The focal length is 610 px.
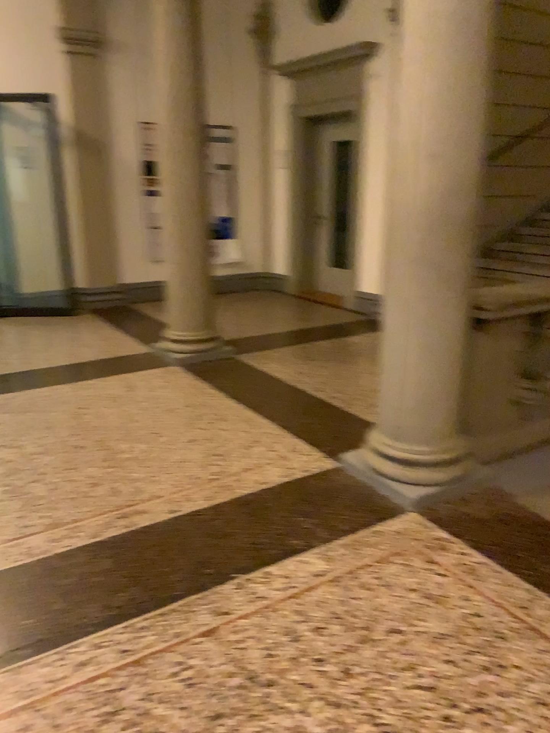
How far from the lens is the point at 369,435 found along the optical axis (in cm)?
331

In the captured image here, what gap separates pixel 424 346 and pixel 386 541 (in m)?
0.87

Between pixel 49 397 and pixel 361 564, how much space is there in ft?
8.90

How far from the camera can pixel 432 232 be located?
2619 mm

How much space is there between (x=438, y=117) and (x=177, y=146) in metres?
2.75

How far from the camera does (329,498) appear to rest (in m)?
2.88

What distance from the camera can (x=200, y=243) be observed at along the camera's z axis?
16.1 feet

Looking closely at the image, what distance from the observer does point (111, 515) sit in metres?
2.75

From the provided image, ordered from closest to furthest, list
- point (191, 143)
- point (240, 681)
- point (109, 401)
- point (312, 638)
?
point (240, 681) → point (312, 638) → point (109, 401) → point (191, 143)

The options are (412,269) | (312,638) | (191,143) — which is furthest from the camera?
(191,143)

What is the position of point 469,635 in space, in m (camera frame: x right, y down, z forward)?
(0.65, 0.92, 2.01)

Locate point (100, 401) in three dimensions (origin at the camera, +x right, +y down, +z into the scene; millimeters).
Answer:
(-1188, 290, 4168)

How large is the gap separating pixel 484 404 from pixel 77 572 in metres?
1.90

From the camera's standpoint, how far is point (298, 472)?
10.3 ft

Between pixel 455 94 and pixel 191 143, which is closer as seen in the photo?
pixel 455 94

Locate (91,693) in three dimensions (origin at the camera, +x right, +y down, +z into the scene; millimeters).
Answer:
(-538, 988, 1798)

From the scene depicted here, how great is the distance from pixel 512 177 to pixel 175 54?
3.08 meters

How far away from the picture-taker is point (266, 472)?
314 cm

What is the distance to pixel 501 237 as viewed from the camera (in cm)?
258

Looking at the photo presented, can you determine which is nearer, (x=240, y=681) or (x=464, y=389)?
(x=240, y=681)

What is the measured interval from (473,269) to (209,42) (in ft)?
10.1

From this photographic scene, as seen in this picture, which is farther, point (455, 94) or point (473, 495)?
point (473, 495)

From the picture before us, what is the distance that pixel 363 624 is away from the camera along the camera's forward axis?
6.77 feet
